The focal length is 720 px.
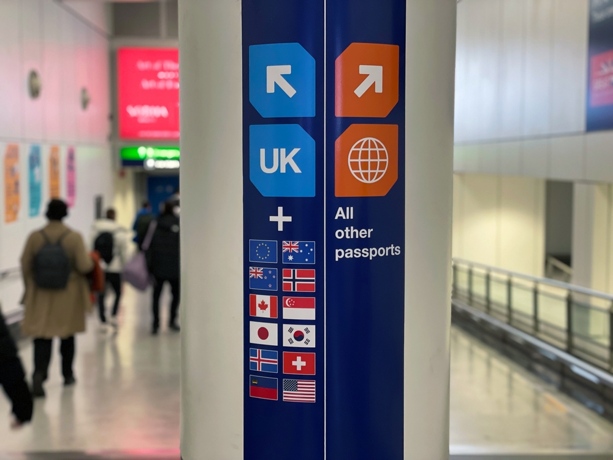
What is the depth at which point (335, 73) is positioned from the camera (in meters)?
2.42

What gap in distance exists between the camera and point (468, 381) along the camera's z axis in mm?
8453

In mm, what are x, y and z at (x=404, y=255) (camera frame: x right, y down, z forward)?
(352, 92, 2590)

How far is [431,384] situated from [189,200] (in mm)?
1146

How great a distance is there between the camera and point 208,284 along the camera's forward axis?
2646 mm

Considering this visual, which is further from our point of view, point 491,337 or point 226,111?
point 491,337

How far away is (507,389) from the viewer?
811 centimetres

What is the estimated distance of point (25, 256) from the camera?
7223 mm

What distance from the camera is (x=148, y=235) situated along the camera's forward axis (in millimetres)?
10945

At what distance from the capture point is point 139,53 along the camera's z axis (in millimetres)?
17672

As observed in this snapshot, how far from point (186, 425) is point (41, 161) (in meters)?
10.8

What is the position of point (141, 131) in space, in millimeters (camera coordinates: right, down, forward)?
(-4048, -2420, 17703)

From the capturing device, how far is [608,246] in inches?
419

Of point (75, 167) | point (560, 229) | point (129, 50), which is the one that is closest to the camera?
point (75, 167)

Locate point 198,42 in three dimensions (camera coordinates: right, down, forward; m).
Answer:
(-0.39, -0.67, 2.59)

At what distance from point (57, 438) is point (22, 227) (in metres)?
6.27

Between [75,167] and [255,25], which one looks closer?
[255,25]

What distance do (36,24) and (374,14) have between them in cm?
1130

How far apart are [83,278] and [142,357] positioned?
204cm

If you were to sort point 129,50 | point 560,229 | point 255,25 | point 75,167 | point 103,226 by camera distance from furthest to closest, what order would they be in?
point 560,229, point 129,50, point 75,167, point 103,226, point 255,25

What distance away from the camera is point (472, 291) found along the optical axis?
13297 mm

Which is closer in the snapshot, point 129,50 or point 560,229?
point 129,50

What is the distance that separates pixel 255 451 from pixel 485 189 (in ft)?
50.2
